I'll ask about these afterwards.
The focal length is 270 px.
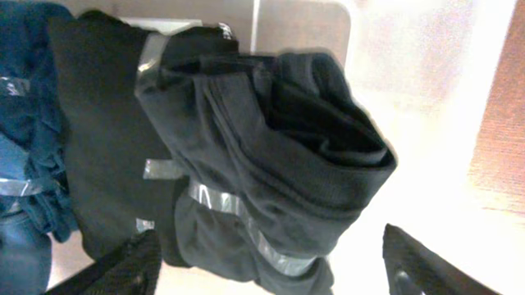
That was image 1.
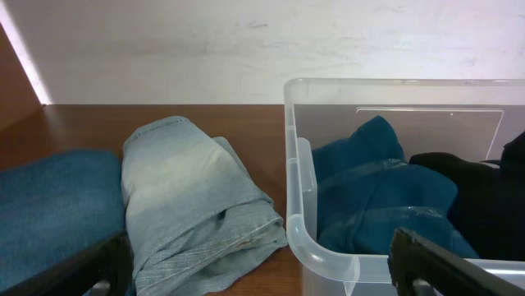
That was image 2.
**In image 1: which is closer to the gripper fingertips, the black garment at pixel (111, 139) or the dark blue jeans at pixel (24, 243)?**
the black garment

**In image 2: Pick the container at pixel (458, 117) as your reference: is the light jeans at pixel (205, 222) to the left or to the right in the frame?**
left

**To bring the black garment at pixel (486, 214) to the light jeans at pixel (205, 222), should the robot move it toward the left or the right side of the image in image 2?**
left

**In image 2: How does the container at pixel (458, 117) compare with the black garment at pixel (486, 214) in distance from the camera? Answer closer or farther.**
farther

